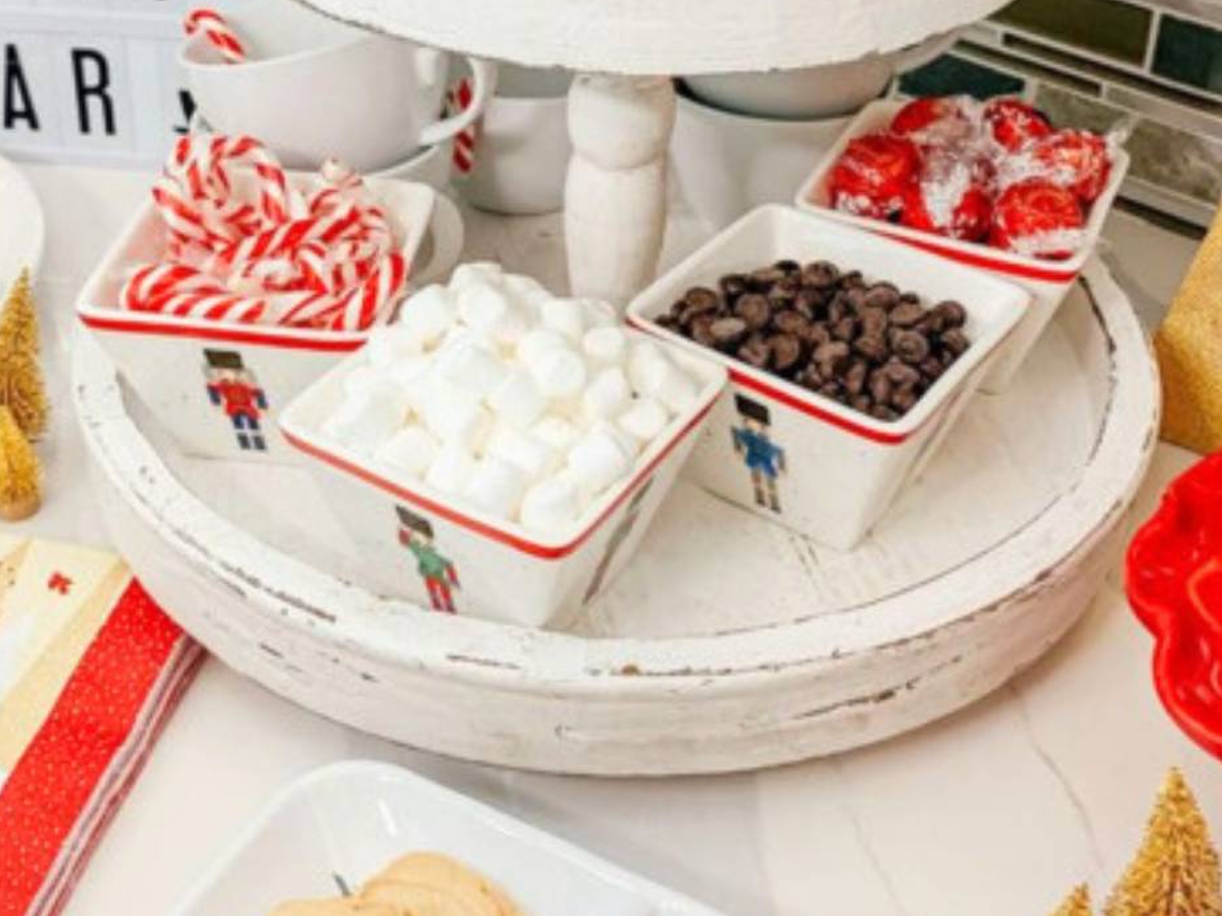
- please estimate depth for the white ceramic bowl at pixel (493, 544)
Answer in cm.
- 69.5 cm
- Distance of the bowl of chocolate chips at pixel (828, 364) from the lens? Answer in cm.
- 75.0 cm
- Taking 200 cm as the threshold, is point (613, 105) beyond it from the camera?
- No
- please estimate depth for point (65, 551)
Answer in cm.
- 80.5 cm
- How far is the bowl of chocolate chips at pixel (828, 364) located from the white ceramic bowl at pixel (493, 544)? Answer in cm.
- 11.1 cm
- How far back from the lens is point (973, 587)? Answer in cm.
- 73.6 cm
